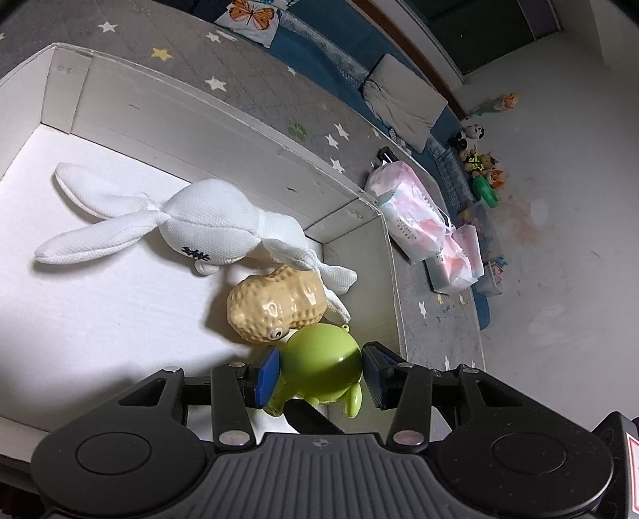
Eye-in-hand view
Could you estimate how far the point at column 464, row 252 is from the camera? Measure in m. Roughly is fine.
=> 0.5 m
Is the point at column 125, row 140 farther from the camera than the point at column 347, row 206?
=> no
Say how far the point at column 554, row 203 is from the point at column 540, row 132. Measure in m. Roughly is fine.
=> 0.6 m
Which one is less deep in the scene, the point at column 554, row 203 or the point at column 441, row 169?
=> the point at column 554, row 203
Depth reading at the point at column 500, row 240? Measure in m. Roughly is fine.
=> 1.9 m
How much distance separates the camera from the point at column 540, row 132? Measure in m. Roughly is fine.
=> 1.7 m
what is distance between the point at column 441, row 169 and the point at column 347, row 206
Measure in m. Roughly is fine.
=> 2.2 m
